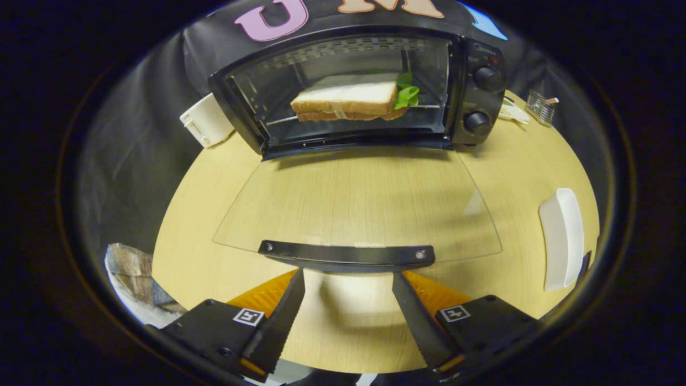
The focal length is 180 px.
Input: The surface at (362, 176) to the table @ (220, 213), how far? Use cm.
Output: 23 centimeters
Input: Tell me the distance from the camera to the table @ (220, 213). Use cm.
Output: 24 centimeters
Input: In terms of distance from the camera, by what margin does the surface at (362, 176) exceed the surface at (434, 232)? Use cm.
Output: 6 centimeters
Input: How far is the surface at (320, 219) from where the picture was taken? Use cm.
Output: 20 centimeters
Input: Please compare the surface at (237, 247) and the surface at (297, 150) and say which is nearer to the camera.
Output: The surface at (237, 247)
